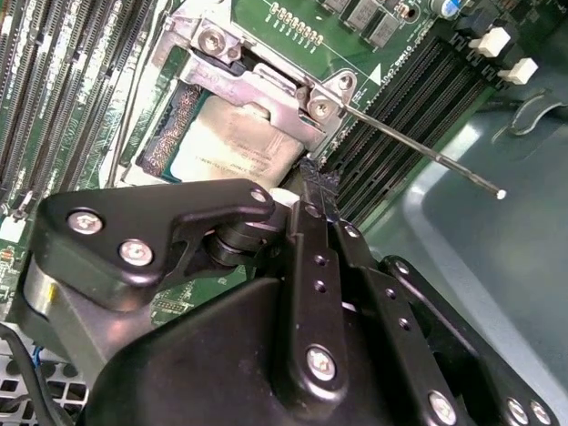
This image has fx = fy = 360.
Prompt: Please verify whether the lens is less than 8 cm from the point at <285, 195>.
Response: No

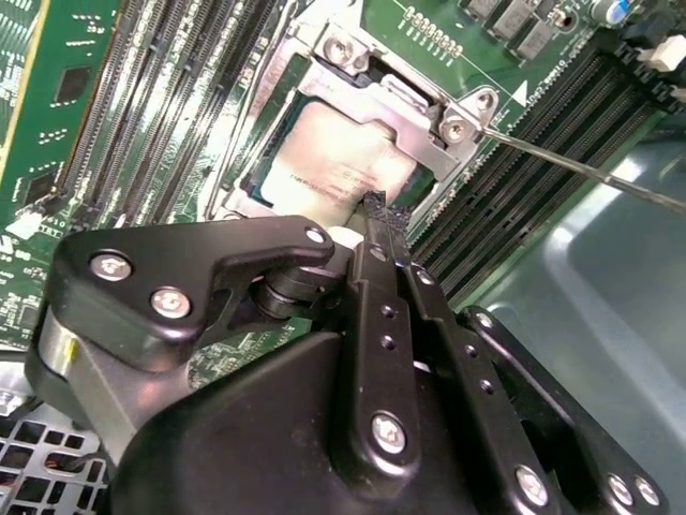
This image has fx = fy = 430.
Prompt: Please verify whether the lens is less than 30 cm from the point at <501, 64>.
Response: Yes

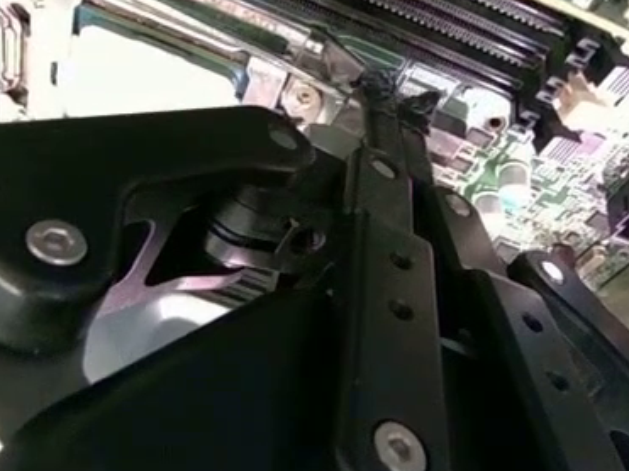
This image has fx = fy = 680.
Prompt: Please verify whether the lens is less than 20 cm from the point at <48, 168>.
Response: Yes

